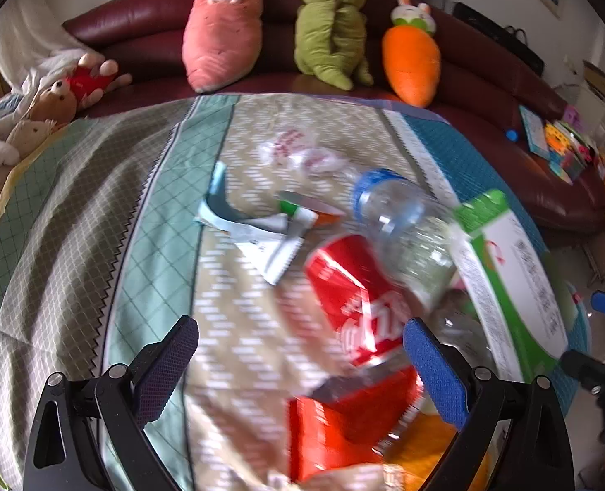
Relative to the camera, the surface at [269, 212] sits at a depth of 0.258 meters.
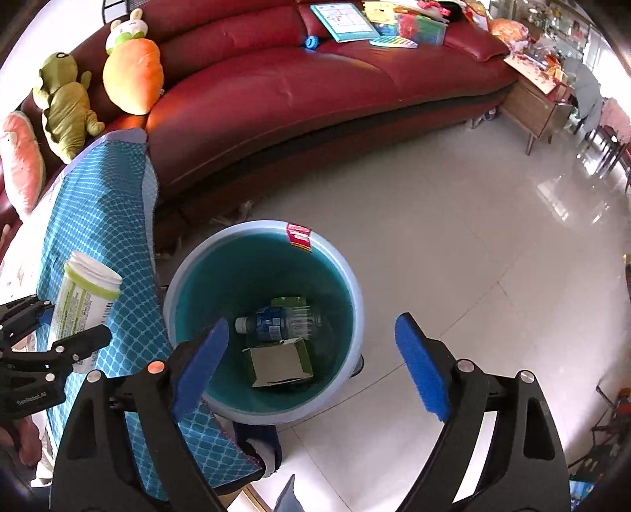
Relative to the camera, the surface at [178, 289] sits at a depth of 0.260 meters.
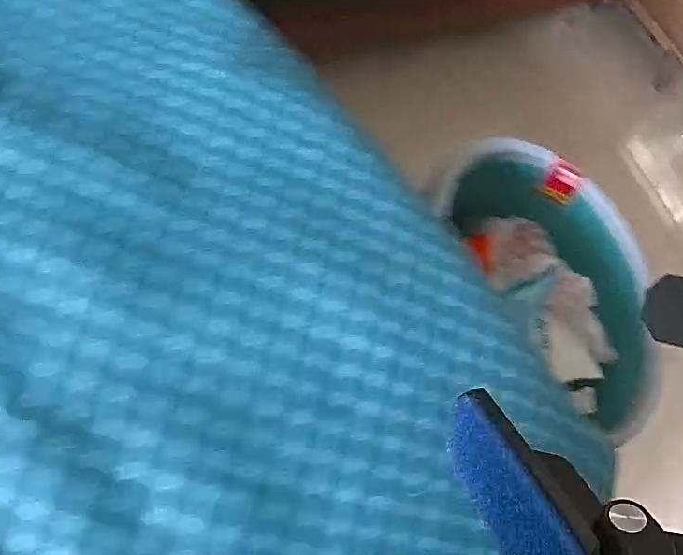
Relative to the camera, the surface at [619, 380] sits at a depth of 0.407 meters.
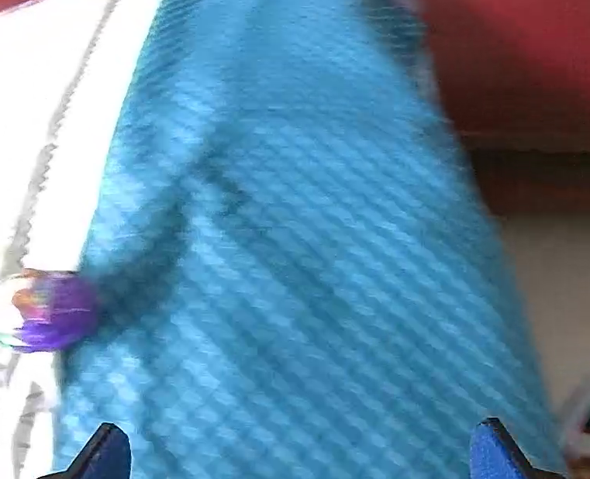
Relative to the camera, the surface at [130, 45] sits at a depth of 0.364 meters.
